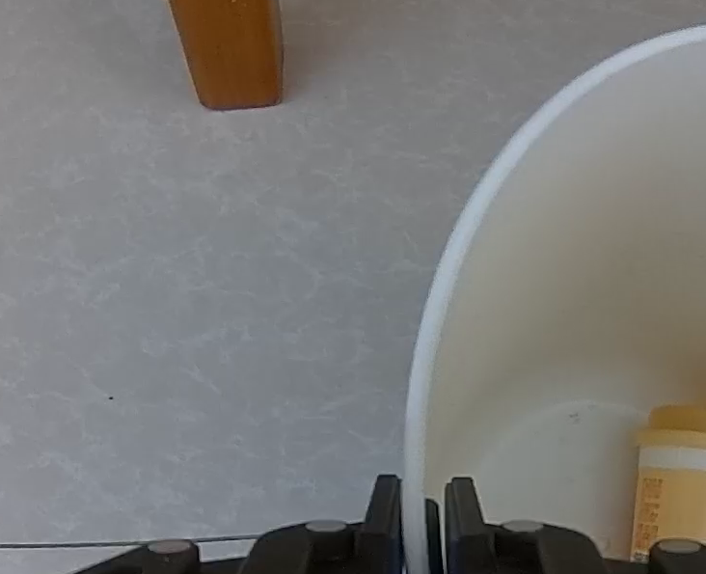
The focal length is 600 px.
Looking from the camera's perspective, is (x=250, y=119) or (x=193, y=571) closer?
(x=193, y=571)

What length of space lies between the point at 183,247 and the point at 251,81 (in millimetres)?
110

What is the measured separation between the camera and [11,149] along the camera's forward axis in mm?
391

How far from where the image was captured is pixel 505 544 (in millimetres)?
85

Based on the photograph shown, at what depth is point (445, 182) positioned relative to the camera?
0.364 m

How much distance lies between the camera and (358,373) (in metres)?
0.328

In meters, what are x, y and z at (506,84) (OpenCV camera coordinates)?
(0.101, -0.138, 0.385)

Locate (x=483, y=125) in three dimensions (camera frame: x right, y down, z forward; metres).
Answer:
(0.082, -0.105, 0.376)

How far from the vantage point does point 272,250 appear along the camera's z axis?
35.4cm

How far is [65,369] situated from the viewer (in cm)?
33.7

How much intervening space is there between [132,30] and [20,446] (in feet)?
1.011

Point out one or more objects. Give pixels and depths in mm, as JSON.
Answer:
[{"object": "glossy pale marble-look tile floor", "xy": [125, 275], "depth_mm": 354}]

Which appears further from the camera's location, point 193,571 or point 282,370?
point 282,370

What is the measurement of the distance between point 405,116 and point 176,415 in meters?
0.230

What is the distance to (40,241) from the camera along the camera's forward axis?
0.365 m

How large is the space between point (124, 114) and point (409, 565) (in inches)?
15.12

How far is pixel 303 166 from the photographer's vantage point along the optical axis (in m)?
0.371
